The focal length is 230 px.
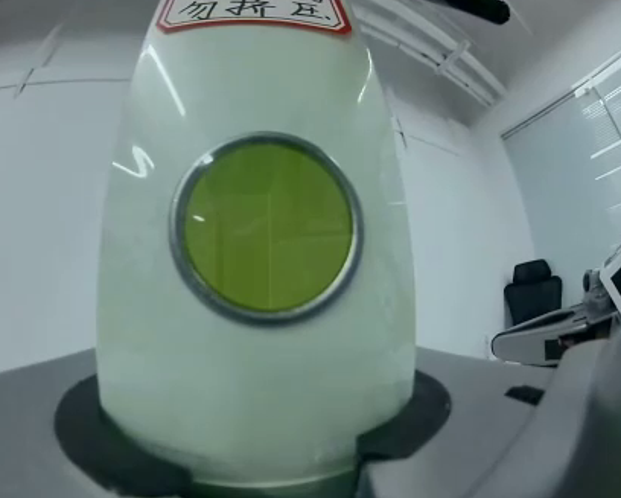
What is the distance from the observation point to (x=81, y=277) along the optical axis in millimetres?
562

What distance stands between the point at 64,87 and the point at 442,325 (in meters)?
2.432

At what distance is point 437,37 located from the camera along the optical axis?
118.9 centimetres

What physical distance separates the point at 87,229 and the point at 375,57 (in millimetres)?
2022

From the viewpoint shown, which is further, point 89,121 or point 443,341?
point 443,341

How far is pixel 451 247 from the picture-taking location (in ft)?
4.905

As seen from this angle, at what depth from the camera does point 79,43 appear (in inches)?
21.72

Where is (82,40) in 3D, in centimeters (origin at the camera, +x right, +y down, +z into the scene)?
(-122.1, -118.6, 56.0)

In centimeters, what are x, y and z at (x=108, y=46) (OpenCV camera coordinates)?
(-104.2, -111.3, 64.5)

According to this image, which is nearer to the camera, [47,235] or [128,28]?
[47,235]

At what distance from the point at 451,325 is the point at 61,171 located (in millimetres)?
2180

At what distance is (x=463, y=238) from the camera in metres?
1.593

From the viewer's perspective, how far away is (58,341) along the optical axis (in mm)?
488

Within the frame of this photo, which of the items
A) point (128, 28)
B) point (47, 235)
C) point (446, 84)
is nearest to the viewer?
point (47, 235)

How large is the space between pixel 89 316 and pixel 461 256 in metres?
2.063

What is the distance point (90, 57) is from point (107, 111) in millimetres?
473

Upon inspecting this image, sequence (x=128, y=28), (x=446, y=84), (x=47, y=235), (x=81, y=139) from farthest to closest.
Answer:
(x=446, y=84), (x=128, y=28), (x=81, y=139), (x=47, y=235)

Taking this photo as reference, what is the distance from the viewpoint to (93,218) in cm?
60.3

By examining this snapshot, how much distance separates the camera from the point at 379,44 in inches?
48.87

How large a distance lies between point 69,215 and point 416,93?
254.9 centimetres

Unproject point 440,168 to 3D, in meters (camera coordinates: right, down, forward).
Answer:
(0.998, -0.571, 1.625)

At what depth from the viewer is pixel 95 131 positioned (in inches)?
24.27

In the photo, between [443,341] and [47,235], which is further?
[443,341]
